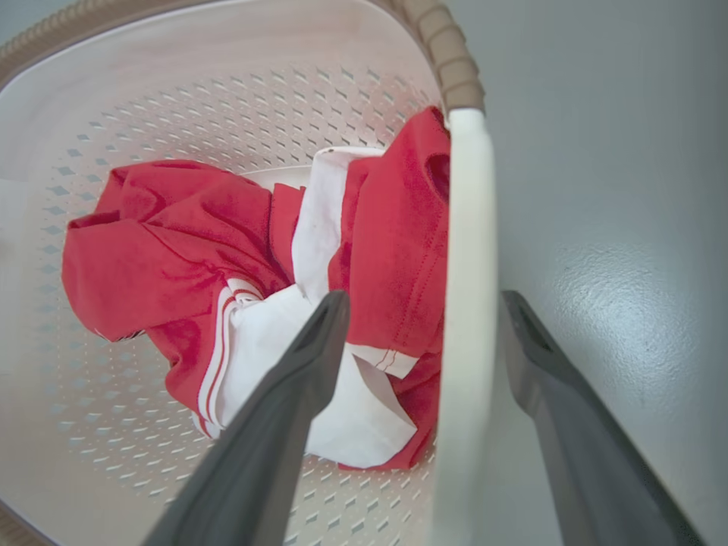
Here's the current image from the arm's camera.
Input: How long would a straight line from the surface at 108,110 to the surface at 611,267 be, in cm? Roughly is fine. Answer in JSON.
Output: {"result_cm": 32}
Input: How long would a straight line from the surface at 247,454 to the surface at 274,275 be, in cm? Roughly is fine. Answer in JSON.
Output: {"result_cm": 16}
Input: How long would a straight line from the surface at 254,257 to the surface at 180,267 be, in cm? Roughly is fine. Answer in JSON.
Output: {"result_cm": 4}
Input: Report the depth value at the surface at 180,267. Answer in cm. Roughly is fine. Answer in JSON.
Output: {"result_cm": 21}
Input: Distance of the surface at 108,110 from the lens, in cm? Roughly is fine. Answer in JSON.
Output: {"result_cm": 23}
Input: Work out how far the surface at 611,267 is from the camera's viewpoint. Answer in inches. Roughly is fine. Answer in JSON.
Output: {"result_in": 9}
